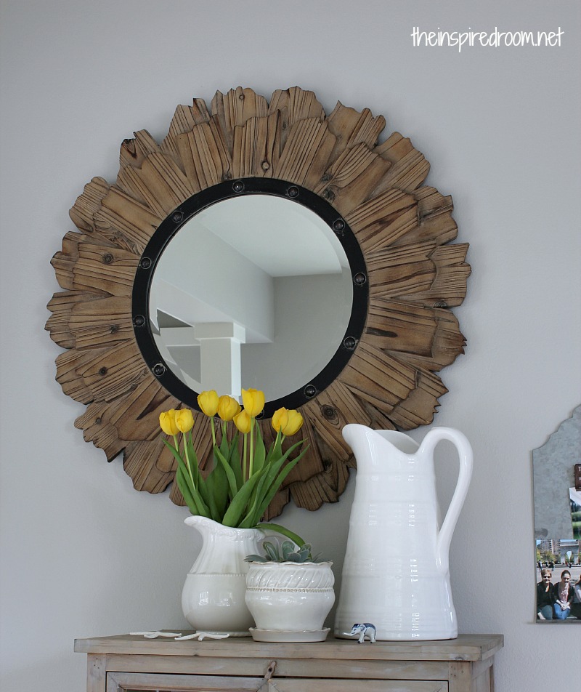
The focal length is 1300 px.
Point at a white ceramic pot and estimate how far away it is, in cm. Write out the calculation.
Location: (219, 578)
Opposite edges: (215, 632), (224, 525)
Apparent size = sqrt((224 - 215)^2 + (632 - 525)^2) = 107 px
Real size: about 18.3 cm
Depth = focal length * real size / apparent size = 1300 * 18.3 / 107 = 222.3 cm
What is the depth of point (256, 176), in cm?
251.6
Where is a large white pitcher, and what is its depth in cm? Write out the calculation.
Location: (400, 537)
Opposite edges: (396, 639), (403, 434)
Apparent size = sqrt((403 - 396)^2 + (639 - 434)^2) = 205 px
Real size: about 34.3 cm
Depth = focal length * real size / apparent size = 1300 * 34.3 / 205 = 217.5 cm
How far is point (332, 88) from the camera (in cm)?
255.4
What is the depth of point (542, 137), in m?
2.454
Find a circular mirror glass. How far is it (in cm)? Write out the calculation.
Location: (251, 297)
Opposite edges: (168, 367), (331, 229)
Apparent size = sqrt((331 - 168)^2 + (367 - 229)^2) = 214 px
Real size: about 40.8 cm
Depth = focal length * real size / apparent size = 1300 * 40.8 / 214 = 247.9 cm
